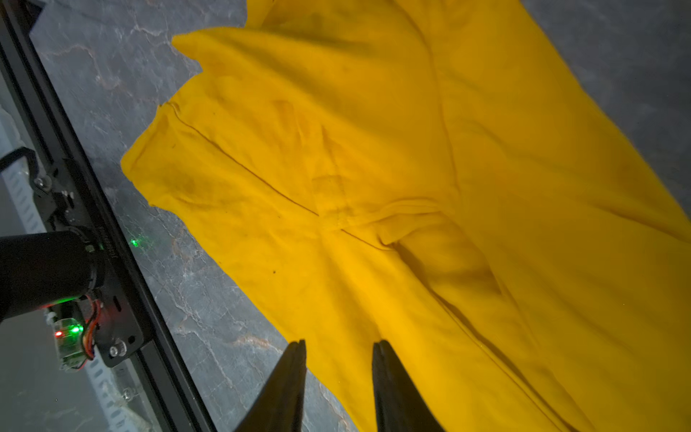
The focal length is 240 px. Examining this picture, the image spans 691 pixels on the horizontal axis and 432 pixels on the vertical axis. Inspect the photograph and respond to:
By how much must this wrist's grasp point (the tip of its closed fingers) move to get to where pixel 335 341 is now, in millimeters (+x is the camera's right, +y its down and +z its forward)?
(-3, 34, 78)

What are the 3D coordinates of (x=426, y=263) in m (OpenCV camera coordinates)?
(0.056, 0.029, 0.155)

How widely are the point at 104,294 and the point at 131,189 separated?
10.0 cm

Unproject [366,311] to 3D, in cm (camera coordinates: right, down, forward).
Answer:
(1.9, 6.2, 16.8)

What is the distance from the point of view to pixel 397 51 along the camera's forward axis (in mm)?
146

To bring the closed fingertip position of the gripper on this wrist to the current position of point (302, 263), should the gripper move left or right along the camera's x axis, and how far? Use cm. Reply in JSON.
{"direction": "left", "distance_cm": 2.7}

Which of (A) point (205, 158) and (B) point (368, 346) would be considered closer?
(B) point (368, 346)

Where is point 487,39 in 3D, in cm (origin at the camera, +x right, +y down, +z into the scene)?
(8.3, -9.2, 13.5)

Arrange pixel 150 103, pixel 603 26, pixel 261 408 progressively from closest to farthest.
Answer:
pixel 261 408 → pixel 603 26 → pixel 150 103

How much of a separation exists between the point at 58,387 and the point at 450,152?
48.1 cm

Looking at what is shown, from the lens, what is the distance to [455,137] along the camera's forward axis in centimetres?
14.4

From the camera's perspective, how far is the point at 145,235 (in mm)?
236

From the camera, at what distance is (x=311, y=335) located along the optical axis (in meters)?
0.179

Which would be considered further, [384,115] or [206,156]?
[206,156]

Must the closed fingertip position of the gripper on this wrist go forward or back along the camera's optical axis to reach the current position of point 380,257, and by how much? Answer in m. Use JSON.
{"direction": "forward", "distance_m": 0.065}

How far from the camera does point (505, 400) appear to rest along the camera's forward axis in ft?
0.468

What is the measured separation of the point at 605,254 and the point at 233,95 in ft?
0.812

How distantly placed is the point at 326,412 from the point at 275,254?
120 millimetres

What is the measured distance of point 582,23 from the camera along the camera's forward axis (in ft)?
0.419

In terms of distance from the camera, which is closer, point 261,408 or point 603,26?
point 261,408

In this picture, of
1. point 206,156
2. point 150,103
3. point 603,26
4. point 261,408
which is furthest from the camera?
point 150,103

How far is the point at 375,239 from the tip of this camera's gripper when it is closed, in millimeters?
78

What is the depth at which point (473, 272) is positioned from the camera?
5.81 inches

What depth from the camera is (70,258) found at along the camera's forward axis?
0.212 m

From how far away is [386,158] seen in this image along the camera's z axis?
0.498ft

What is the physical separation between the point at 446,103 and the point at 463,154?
3.0 cm

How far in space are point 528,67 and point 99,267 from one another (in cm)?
36.8
